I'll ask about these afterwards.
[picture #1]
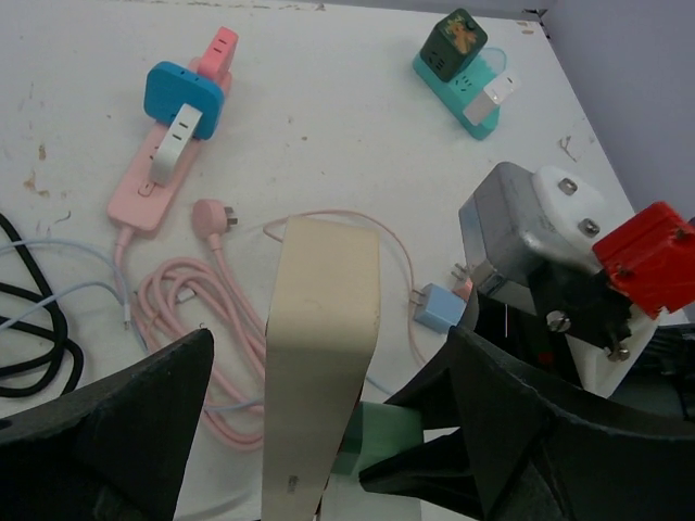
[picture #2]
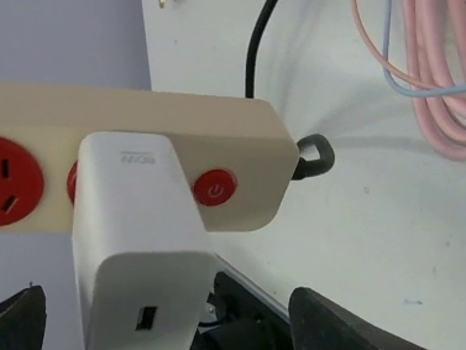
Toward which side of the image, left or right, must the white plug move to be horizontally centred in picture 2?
right
